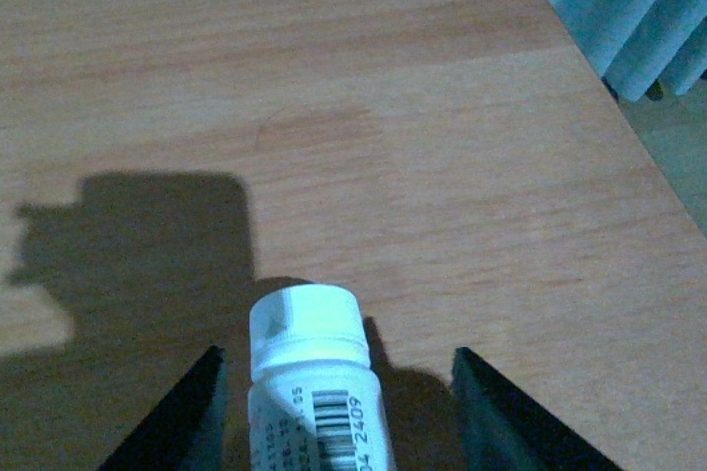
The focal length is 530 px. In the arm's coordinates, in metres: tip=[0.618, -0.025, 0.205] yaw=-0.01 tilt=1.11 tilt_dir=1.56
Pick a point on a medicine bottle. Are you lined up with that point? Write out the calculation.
Medicine bottle: pixel (312, 434)
Where the gripper would land if it went straight down: (333, 367)
Offset right in the image ≈ -0.004 m
Offset up in the image ≈ -0.013 m
Image right, in the arm's axes = (cos(yaw), sin(yaw)) = (cos(-0.01), sin(-0.01)) = (1.000, -0.010)
Image up, in the arm's axes = (-sin(yaw), cos(yaw)) = (0.010, 1.000)
Move = offset right · image right + offset up · image up = -0.004 · (1.000, -0.010) + (-0.013) · (0.010, 1.000) = (-0.004, -0.013) m
New position = tip + move = (0.618, -0.025) + (-0.004, -0.013) = (0.614, -0.038) m
Length of the move = √((-0.004)² + (-0.013)²) = 0.014 m
Lined up (within 0.02 m)? 0.014 < 0.02, so yes
